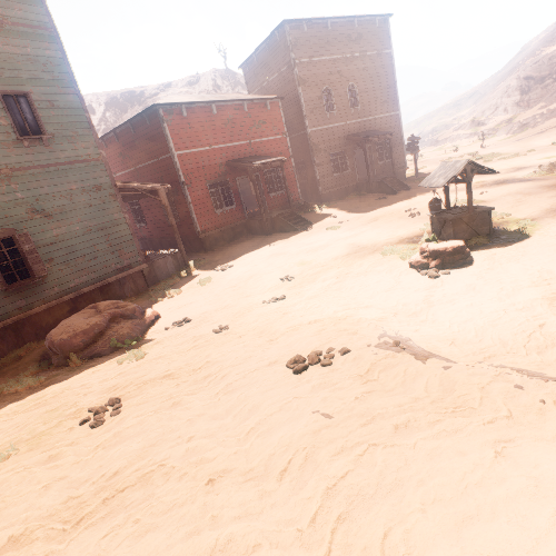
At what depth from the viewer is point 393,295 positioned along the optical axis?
8090 mm

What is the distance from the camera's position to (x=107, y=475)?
347 centimetres

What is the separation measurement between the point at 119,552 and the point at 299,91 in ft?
79.8

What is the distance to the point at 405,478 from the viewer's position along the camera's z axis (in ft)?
6.51

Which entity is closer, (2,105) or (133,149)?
(2,105)

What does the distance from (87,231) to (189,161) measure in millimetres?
6922

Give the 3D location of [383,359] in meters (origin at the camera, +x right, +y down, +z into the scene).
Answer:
(1.24, 0.95, 4.06)

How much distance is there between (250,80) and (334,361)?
28.7 metres

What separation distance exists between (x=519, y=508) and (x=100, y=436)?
439 cm

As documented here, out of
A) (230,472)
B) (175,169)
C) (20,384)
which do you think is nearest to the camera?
(230,472)

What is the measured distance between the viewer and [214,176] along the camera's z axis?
61.8 ft

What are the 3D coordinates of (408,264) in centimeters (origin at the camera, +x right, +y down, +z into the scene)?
(381, -41, 1005)

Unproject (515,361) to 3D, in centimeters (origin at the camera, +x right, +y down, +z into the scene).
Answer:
(342, 120, 485)

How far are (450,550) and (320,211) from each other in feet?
67.2

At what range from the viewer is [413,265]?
9502 mm

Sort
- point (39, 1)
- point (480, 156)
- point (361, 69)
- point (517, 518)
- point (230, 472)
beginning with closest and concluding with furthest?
1. point (517, 518)
2. point (230, 472)
3. point (39, 1)
4. point (361, 69)
5. point (480, 156)

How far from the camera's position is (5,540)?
9.67ft

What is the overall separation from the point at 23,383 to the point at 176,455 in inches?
246

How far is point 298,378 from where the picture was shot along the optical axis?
14.2ft

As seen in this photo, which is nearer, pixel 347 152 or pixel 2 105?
pixel 2 105

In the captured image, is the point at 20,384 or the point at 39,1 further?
the point at 39,1

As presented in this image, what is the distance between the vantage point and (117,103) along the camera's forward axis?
202 ft

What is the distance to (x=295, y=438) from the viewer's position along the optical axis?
2905 millimetres
